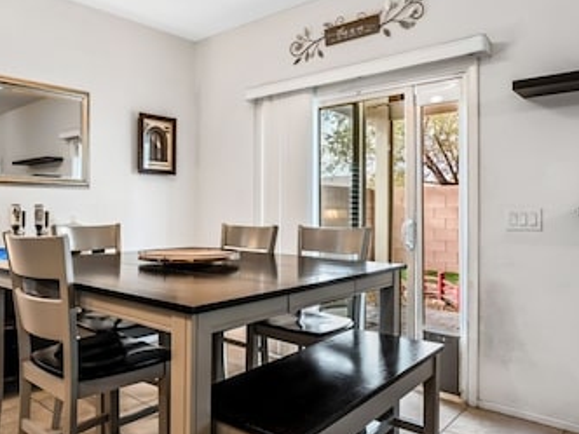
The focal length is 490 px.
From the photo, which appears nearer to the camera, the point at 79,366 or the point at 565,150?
the point at 79,366

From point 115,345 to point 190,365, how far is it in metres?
0.68

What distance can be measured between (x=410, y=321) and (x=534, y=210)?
3.35ft

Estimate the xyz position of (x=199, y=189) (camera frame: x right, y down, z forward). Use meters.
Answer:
(-0.88, -0.27, 4.60)

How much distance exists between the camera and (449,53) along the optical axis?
3.18 metres

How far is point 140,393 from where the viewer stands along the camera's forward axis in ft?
9.83

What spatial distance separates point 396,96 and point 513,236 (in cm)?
122

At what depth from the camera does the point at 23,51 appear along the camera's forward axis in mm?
3164

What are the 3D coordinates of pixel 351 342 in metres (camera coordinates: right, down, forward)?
(0.25, 0.55, 2.21)

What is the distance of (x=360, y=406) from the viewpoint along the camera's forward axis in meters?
1.59

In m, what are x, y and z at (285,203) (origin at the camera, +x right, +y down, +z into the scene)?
(-0.07, -0.11, 4.08)

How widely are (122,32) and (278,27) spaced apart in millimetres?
1276

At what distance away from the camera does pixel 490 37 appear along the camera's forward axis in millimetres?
3169

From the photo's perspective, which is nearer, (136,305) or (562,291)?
(136,305)

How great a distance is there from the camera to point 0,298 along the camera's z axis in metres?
1.96

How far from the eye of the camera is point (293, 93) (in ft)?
13.2

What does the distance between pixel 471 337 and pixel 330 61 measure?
212 cm

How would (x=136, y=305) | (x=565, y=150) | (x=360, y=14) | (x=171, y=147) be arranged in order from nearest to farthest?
1. (x=136, y=305)
2. (x=565, y=150)
3. (x=360, y=14)
4. (x=171, y=147)

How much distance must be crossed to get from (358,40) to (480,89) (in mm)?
931

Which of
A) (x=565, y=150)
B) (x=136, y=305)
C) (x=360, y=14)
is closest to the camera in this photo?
(x=136, y=305)

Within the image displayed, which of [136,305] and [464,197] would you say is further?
[464,197]

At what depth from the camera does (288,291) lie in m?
1.59

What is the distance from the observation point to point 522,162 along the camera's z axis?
10.1 ft
